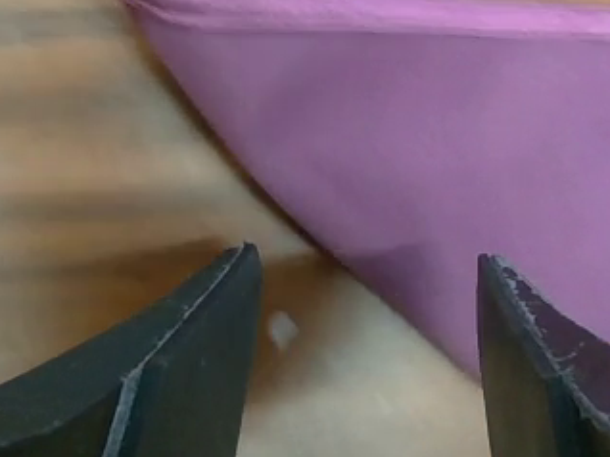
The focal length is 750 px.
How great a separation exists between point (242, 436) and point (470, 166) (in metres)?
0.078

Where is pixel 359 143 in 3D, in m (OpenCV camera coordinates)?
(0.012, -0.019, 0.164)

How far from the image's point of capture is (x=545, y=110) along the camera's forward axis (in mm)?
176

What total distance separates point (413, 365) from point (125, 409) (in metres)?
0.103

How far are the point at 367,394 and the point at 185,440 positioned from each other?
0.077m

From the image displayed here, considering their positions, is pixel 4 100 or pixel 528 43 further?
pixel 528 43

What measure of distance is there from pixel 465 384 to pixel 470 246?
0.110 feet

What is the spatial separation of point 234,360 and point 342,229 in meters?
0.045

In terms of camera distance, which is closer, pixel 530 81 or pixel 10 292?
pixel 10 292

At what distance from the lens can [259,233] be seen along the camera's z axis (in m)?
0.162

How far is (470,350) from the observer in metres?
0.179

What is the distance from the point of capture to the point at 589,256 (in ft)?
0.605

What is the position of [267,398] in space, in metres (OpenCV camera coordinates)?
(-0.007, 0.036, 0.167)

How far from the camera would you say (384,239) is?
0.169 metres

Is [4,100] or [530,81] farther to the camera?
[530,81]

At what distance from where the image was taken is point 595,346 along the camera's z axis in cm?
9.6

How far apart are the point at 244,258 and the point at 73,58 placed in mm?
50

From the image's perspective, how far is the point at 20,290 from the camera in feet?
0.495

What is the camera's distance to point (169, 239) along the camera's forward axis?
157 mm

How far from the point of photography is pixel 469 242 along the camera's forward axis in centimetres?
17.4

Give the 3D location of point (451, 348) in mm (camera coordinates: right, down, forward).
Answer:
(35, 28, 178)
